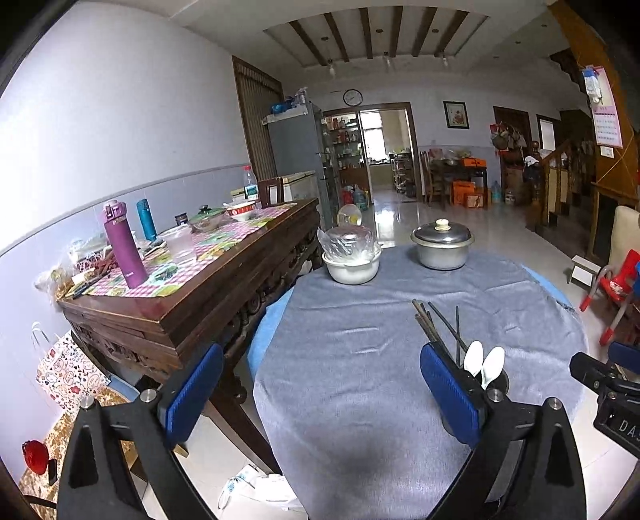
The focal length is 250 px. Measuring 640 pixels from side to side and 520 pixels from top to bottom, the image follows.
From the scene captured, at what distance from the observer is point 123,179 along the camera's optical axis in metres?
1.021

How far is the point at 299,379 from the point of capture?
44.1cm

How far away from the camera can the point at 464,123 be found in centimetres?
354.3

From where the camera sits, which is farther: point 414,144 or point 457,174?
point 414,144

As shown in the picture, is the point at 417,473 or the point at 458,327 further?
the point at 458,327

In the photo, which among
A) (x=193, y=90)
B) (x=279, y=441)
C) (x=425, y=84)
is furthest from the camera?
(x=425, y=84)

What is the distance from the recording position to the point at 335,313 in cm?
62.2

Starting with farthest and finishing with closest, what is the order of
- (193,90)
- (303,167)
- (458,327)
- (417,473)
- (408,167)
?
(408,167)
(303,167)
(193,90)
(458,327)
(417,473)

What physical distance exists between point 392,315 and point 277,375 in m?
0.302

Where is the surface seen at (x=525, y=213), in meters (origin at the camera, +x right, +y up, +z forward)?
(3.568, 1.060, 3.043)

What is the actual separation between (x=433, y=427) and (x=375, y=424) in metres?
0.094

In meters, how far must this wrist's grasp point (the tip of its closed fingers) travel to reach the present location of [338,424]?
0.295

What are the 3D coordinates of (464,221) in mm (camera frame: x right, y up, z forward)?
(2087, 764, 3039)

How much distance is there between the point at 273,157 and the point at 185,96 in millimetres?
1705

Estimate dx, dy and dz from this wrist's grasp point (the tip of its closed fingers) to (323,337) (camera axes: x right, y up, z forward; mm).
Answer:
(8, -107, 415)

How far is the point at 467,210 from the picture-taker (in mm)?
3526

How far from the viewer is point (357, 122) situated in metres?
4.163

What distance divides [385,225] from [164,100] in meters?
3.040

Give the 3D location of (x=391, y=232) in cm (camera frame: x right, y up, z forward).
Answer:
(93.3, 54.7, 305.5)

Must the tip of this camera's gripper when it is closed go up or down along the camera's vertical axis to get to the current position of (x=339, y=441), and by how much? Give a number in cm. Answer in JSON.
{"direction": "down", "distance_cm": 21.9}

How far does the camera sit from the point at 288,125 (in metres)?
2.773

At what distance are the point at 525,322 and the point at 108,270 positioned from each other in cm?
136.8

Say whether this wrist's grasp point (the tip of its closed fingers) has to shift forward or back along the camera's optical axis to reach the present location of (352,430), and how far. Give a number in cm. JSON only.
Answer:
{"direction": "forward", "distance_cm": 19.4}

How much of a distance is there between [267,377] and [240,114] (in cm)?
282.1

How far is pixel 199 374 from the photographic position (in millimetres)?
84

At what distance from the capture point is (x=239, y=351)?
0.541 m
